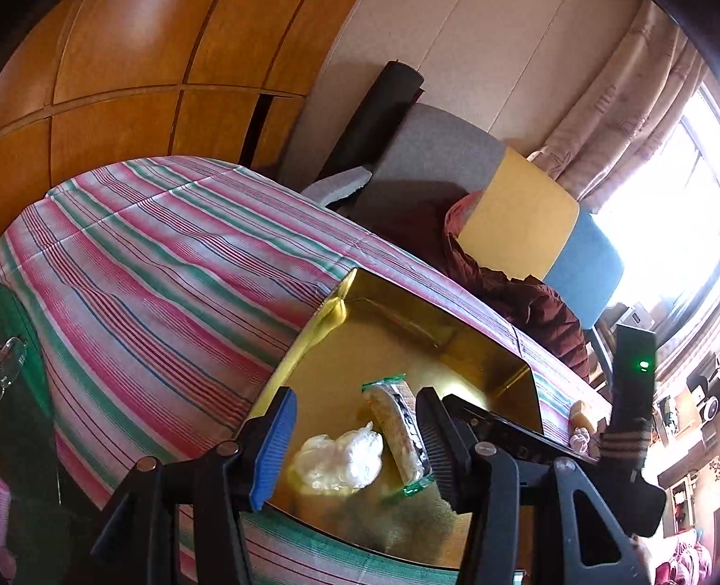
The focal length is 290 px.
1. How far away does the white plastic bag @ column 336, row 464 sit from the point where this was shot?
0.172m, roughly.
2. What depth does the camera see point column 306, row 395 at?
0.244m, roughly.
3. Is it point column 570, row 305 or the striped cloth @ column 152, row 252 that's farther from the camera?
Point column 570, row 305 is farther.
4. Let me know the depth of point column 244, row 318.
Maybe 0.282m.
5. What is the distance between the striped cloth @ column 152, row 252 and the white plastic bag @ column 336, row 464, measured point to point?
Best guess: 0.321m.
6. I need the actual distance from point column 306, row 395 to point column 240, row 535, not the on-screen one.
About 0.207m.
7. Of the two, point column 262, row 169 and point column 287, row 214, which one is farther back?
Point column 262, row 169, I'd say.
